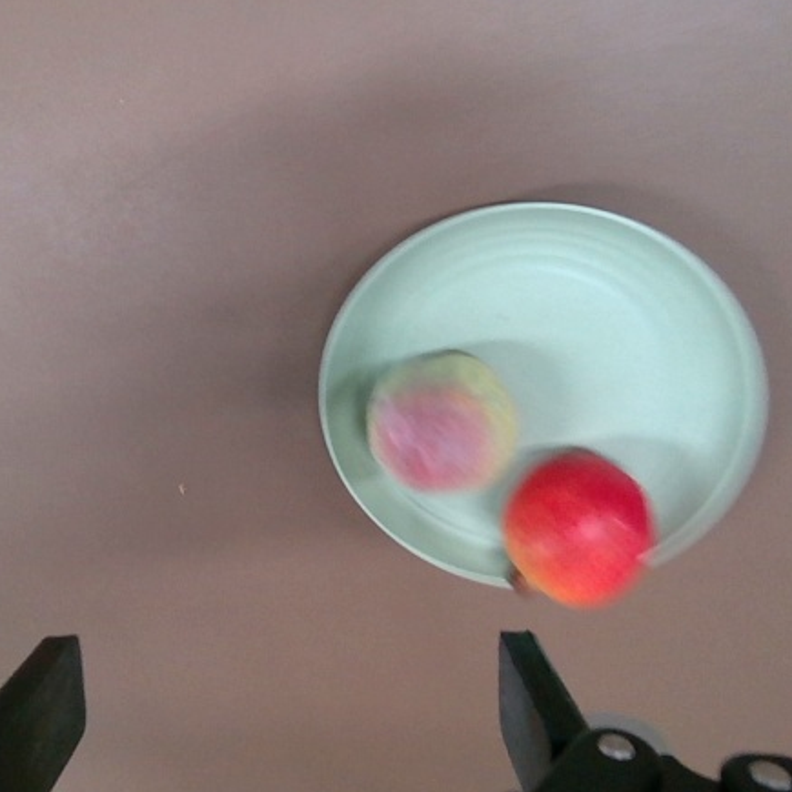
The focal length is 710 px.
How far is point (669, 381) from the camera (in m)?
0.369
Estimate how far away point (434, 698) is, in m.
0.502
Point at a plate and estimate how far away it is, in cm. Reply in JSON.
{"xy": [621, 348], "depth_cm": 36.9}
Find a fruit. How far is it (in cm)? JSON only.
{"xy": [578, 521], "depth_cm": 35.2}
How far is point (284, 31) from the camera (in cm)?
35.0
